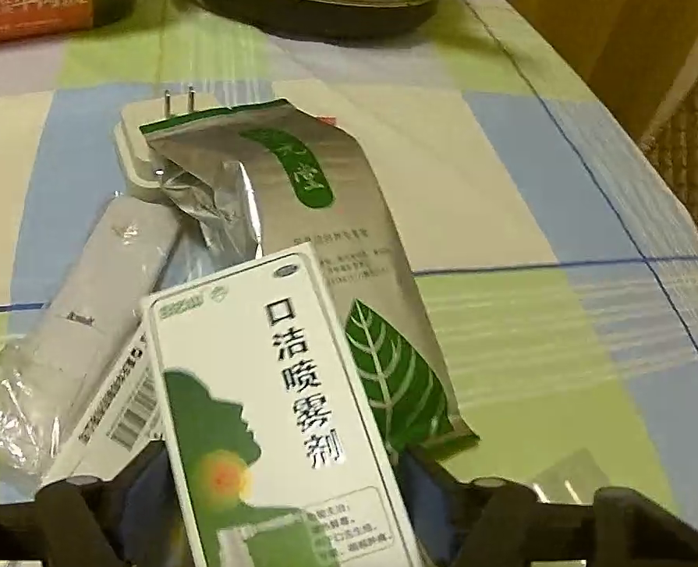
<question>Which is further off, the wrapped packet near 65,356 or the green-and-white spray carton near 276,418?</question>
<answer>My answer is the wrapped packet.</answer>
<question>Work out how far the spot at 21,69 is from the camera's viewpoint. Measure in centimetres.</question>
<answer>Close to 33.5 centimetres.</answer>
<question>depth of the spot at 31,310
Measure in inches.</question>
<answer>Roughly 9.0 inches.</answer>
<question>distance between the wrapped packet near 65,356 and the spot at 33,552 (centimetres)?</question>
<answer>I get 13.5 centimetres.</answer>
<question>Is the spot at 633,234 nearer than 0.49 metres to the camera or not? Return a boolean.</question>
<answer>True</answer>
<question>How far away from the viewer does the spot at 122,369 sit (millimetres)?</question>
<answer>Roughly 184 millimetres from the viewpoint.</answer>
